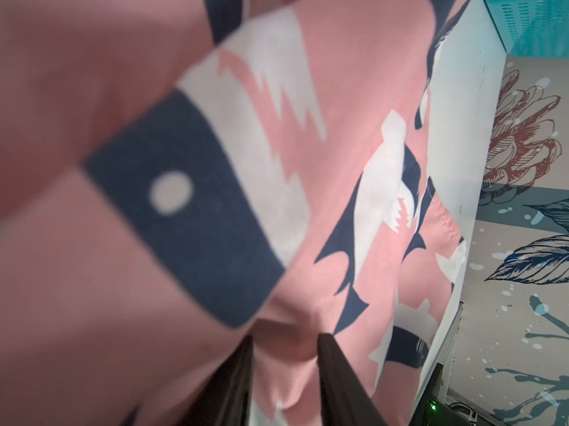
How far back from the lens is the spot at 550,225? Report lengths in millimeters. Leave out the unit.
494
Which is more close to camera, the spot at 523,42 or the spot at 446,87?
spot at 446,87
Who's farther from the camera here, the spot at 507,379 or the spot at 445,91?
spot at 507,379
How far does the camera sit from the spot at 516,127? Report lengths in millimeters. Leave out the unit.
501
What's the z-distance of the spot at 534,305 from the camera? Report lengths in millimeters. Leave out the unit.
529
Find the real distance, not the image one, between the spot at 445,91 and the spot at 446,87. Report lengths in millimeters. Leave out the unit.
5
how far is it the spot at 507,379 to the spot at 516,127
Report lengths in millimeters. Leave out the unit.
565
